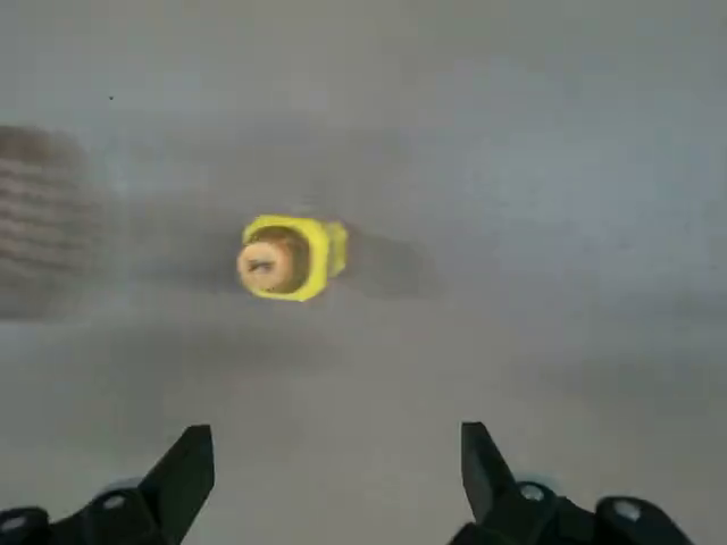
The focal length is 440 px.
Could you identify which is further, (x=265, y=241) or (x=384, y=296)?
(x=384, y=296)

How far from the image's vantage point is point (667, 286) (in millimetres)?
462

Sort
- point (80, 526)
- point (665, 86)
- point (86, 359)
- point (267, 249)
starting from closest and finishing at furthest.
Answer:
point (80, 526) < point (267, 249) < point (665, 86) < point (86, 359)

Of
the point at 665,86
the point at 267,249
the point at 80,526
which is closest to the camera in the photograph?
the point at 80,526

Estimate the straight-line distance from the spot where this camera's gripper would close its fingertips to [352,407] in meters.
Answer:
0.346

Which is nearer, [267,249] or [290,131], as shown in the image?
[267,249]

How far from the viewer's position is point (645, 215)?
455 millimetres

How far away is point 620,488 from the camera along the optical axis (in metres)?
0.484

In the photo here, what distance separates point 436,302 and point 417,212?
0.098 meters

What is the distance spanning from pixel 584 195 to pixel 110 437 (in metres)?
0.587

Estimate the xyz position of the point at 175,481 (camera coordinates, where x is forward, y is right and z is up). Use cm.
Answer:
(11.5, -5.0, -5.5)

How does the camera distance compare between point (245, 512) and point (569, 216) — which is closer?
point (569, 216)

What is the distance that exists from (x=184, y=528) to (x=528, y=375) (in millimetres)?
428

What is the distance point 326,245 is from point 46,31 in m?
0.412

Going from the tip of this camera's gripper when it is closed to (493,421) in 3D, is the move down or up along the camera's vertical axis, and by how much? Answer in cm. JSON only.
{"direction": "down", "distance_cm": 10.8}

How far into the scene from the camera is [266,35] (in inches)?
17.77

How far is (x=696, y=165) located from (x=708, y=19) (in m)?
0.140

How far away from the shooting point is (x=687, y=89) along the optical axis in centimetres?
44.1

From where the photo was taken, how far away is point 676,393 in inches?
18.59

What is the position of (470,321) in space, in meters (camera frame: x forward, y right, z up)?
(0.474, 0.114, -0.051)

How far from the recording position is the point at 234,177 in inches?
18.40

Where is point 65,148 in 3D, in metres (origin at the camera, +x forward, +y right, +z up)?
(0.472, -0.324, 0.137)

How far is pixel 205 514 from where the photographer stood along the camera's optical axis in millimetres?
507

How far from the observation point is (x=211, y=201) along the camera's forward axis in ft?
1.545

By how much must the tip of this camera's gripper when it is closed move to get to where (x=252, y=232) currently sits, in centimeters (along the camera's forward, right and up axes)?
(15.1, -7.0, 8.4)

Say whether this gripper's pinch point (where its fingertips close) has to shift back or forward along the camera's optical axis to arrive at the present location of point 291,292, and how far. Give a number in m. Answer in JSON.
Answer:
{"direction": "forward", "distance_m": 0.140}

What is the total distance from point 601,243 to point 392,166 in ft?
0.769
